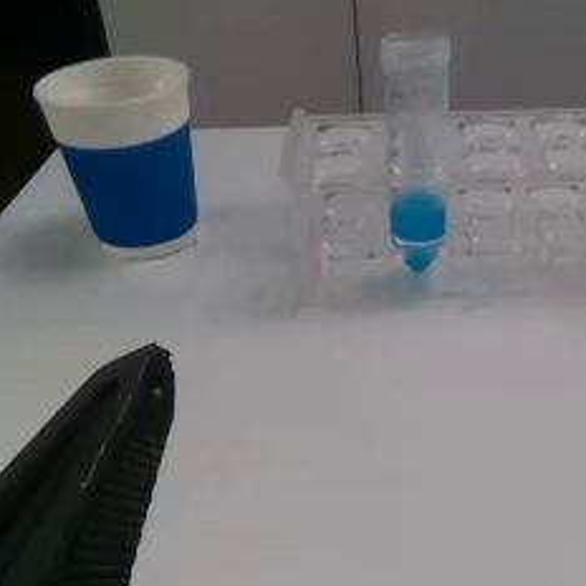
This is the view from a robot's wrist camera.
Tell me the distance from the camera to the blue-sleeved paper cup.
Roughly 39.7 cm.
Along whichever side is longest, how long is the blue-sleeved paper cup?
Roughly 10.7 cm.
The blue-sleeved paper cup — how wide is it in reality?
Roughly 6.3 cm.
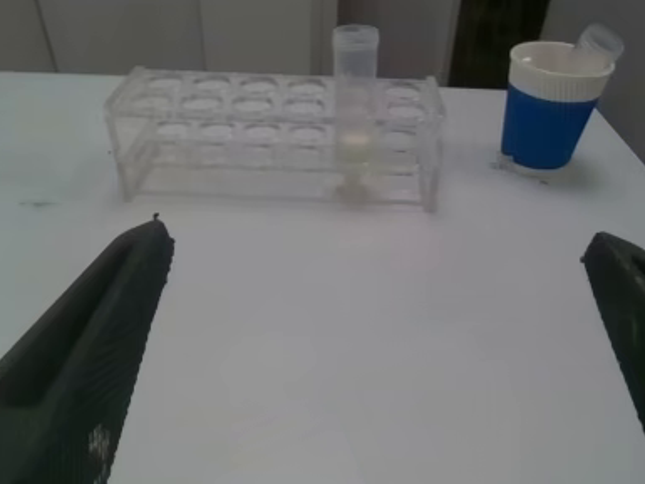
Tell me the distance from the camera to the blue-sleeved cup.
Roughly 40.0 cm.
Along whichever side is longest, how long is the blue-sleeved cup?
Roughly 10.2 cm.
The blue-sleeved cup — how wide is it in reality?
Roughly 6.5 cm.
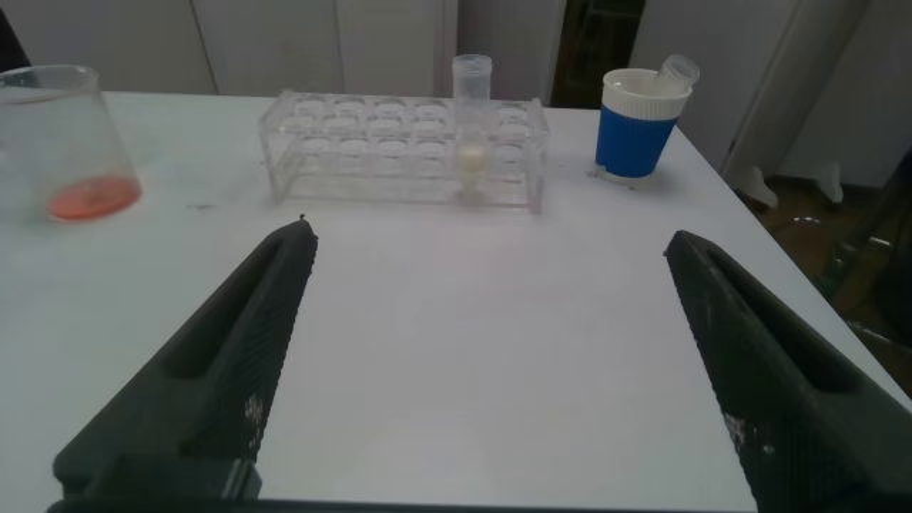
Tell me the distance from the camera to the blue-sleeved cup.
Roughly 39.9 cm.
